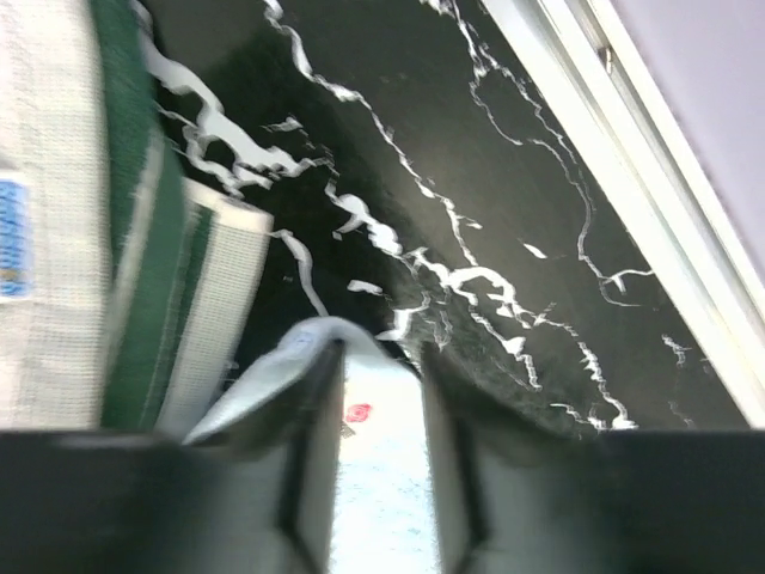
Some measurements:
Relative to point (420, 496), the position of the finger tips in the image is higher.
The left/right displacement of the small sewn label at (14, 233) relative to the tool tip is 10 centimetres to the left.
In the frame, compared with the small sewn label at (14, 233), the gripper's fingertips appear lower.
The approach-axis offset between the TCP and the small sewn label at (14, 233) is 1 centimetre.
